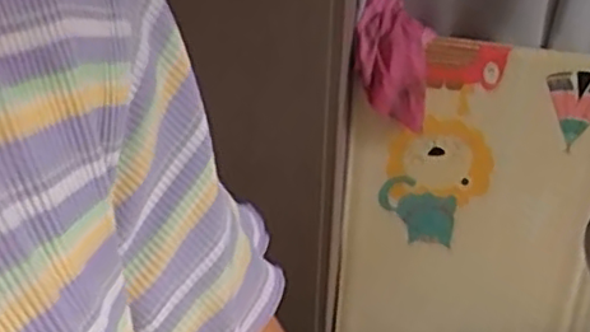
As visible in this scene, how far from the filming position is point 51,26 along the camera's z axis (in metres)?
0.193

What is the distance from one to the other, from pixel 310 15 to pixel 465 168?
0.309m

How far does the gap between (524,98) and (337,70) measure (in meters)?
0.257

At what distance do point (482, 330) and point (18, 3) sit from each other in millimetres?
1102

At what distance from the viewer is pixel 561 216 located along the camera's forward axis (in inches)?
42.70

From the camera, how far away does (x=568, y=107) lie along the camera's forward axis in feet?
3.195

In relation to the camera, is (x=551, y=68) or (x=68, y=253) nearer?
(x=68, y=253)

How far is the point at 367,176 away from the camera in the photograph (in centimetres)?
109.1

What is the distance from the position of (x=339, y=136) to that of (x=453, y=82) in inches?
6.86

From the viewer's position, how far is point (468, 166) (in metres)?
1.060

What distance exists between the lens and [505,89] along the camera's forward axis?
39.95 inches

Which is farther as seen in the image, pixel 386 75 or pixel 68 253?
pixel 386 75

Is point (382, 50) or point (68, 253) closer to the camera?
point (68, 253)

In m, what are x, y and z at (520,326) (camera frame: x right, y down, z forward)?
(0.354, 0.250, 1.168)

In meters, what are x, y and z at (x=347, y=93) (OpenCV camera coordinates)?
(0.072, -0.099, 1.017)

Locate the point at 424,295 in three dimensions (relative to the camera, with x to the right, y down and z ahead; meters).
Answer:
(0.206, 0.203, 1.182)

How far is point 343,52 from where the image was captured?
99.7 centimetres

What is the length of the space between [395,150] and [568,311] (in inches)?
14.85

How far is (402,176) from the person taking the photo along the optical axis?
1.089 m

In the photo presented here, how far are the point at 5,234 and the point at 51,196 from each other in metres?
0.016

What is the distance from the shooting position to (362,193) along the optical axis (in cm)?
110.9
